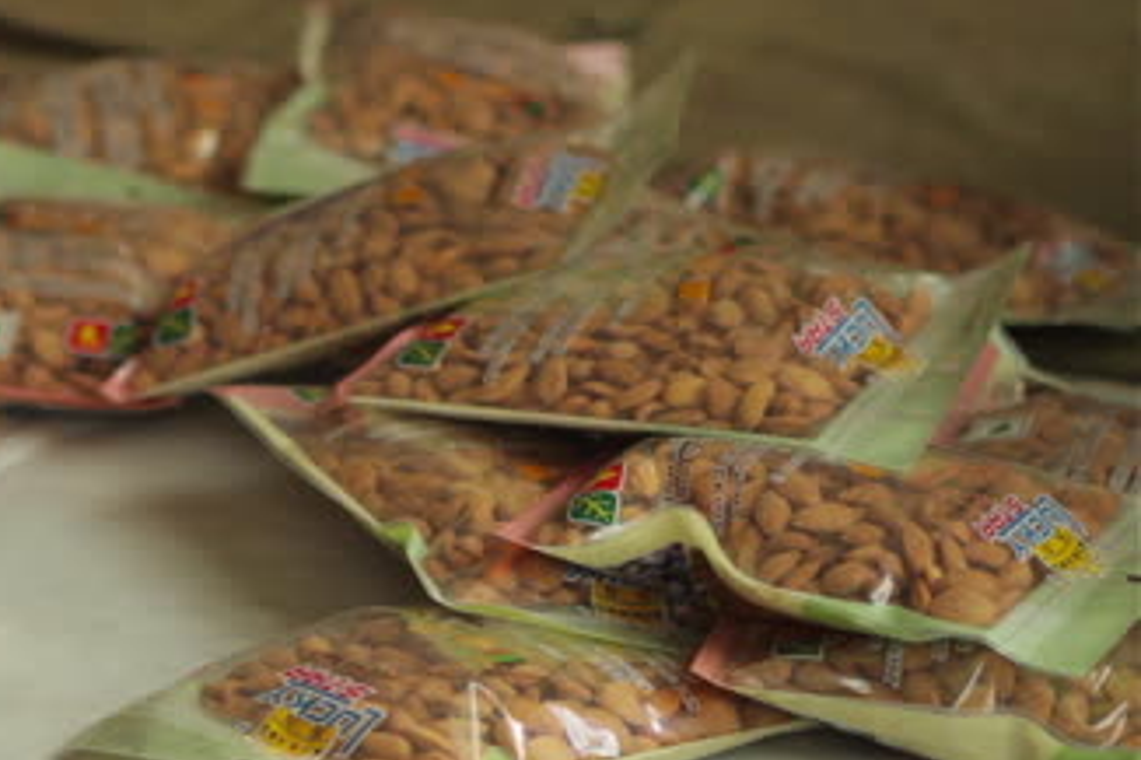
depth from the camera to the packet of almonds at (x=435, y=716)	97.3 centimetres
